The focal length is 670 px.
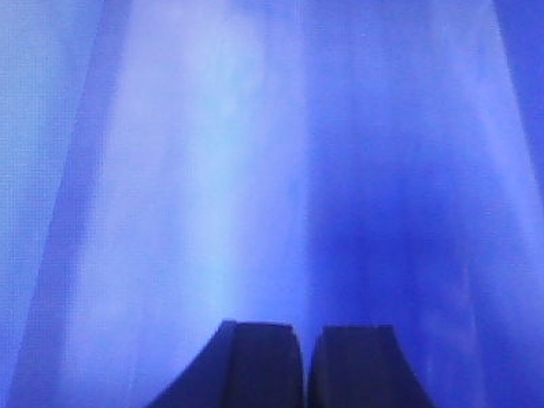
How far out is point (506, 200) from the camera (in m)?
0.43

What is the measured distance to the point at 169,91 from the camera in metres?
0.47

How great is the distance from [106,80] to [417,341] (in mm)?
273

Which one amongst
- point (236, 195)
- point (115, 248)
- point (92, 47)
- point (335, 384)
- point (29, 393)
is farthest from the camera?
point (92, 47)

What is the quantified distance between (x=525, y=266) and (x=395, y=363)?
334mm

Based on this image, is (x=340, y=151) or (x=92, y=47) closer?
(x=340, y=151)

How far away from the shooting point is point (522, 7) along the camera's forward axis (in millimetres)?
478

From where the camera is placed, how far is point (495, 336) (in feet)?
1.24

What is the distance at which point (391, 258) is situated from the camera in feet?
1.33

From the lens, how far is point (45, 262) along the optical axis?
0.39m

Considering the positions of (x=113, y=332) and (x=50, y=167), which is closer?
(x=113, y=332)

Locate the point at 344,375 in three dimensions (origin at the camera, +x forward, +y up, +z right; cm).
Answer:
(9.7, -2.5, 1.0)

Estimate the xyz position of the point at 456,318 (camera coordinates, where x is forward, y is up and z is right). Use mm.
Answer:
(384, -65, 105)

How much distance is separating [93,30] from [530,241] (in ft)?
1.08

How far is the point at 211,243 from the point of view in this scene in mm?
406

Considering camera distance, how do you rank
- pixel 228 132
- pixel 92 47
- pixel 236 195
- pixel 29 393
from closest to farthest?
1. pixel 29 393
2. pixel 236 195
3. pixel 228 132
4. pixel 92 47

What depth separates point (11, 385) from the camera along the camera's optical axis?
352 millimetres

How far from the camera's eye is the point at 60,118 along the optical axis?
426 millimetres

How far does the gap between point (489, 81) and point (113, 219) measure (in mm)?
285

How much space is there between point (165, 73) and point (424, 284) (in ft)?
0.76

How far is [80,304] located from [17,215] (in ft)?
0.20

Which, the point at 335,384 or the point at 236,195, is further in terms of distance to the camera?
the point at 236,195

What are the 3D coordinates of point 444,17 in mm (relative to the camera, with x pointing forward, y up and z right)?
(530, 146, 135)
